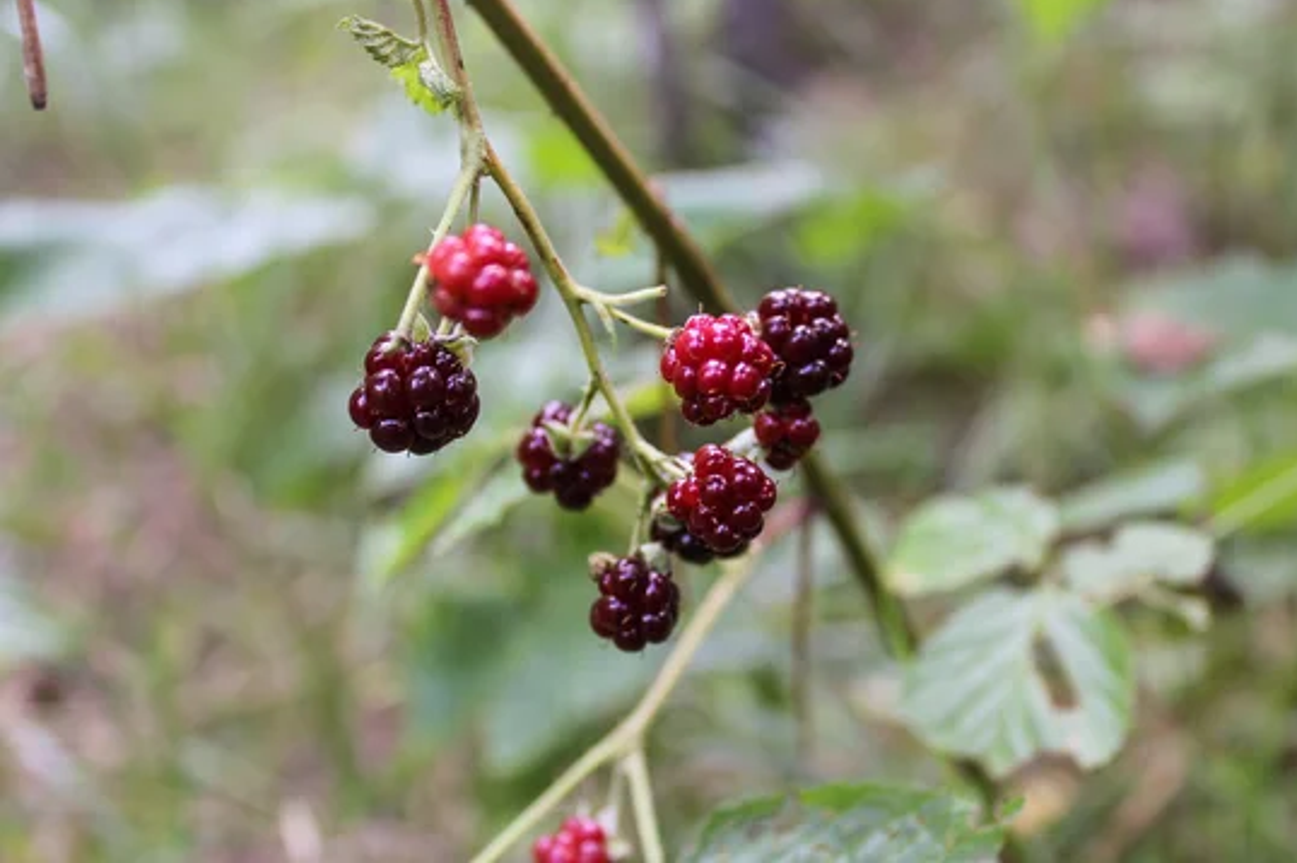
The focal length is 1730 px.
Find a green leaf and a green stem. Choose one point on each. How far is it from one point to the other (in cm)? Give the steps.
Green leaf: at (1013, 683), depth: about 24.4 cm
Green stem: at (439, 235), depth: about 16.9 cm
Gap in the image plane: about 8.9 cm
Depth gap = 24.4 - 16.9 = 7.5 cm
Total distance = sqrt(gap in the image plane^2 + depth gap^2) = sqrt(8.9^2 + 7.5^2) = 11.6 cm
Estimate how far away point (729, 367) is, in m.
0.175
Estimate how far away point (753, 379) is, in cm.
17.4
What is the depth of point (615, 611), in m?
0.192
